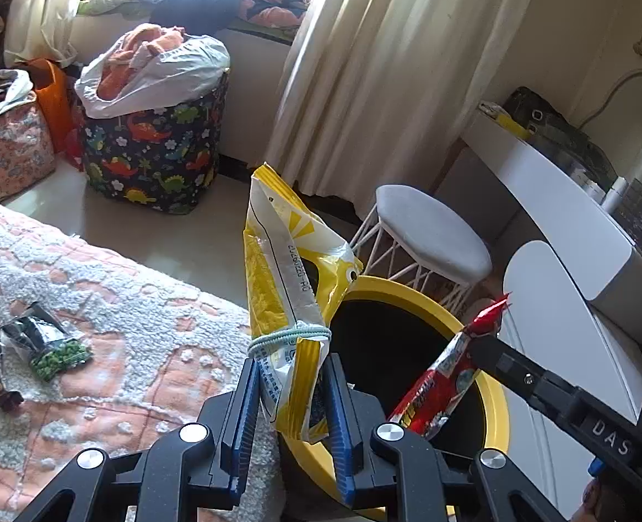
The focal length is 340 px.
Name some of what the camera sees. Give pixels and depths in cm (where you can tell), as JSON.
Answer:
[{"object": "green-pea packet", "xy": [53, 346], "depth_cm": 18.8}, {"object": "yellow trash bin", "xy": [497, 396], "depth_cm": 33.2}, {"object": "white desk", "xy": [580, 214]}, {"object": "dinosaur-print laundry bag", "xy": [150, 126], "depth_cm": 86.8}]

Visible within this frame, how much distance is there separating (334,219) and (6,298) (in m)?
1.348

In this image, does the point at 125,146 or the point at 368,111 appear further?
the point at 368,111

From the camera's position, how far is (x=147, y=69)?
2.554 feet

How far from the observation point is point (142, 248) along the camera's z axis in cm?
98.3

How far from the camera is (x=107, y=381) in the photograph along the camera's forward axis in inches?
8.19

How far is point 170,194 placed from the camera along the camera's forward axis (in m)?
1.073

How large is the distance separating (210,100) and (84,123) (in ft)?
1.459

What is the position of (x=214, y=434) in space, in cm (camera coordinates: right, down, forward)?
(-2.7, 4.5, 7.7)

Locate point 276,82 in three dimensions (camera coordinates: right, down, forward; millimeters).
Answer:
(-152, -685, 1164)

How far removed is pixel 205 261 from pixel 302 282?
997 mm

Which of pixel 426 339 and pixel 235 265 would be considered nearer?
pixel 426 339

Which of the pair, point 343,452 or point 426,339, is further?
point 426,339

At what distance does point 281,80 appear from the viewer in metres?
1.092

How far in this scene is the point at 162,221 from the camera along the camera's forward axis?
1102 mm

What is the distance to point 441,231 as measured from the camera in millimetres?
809

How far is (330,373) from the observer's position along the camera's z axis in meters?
0.104

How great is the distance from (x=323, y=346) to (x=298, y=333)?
0.46 inches
